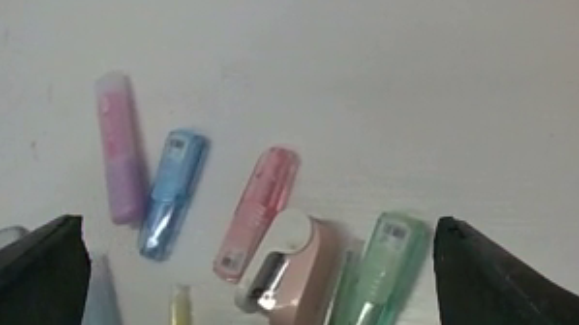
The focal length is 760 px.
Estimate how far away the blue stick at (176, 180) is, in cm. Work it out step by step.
Real size ≈ 8.6 cm
Edges: (151, 260), (192, 130)
Size in the image = √((192 − 151)² + (260 − 130)²) = 136 px
Distance from the camera = focal length × real size / size in the image = 760 × 8.6 / 136 = 48.1 cm
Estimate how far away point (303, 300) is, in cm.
40.3
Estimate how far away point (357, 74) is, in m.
0.46
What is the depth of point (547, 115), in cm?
39.3
